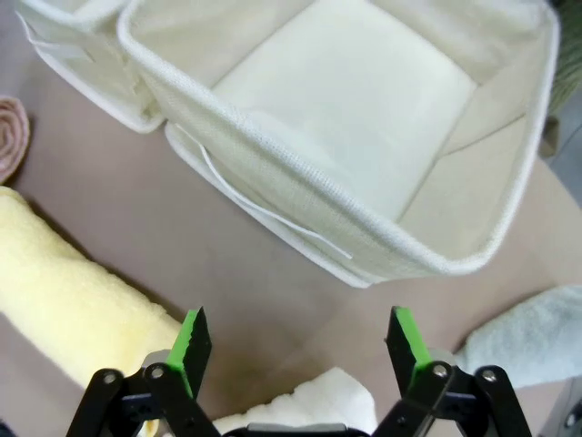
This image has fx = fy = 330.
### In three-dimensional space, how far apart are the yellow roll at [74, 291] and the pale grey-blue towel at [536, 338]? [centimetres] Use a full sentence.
The yellow roll at [74, 291] and the pale grey-blue towel at [536, 338] sit about 34.7 cm from each other.

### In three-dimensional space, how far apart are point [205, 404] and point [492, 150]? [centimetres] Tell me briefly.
Point [205, 404] and point [492, 150] sit about 28.2 cm from each other.

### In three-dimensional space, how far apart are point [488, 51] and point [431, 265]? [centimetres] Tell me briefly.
Point [488, 51] and point [431, 265] sit about 27.6 cm from each other.

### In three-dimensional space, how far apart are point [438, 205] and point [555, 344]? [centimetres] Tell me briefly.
Point [438, 205] and point [555, 344] sit about 16.3 cm from each other.

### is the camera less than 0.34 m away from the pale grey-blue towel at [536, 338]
yes

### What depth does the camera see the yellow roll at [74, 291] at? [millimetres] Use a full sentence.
Relative to the camera, the yellow roll at [74, 291] sits at a depth of 166 mm.

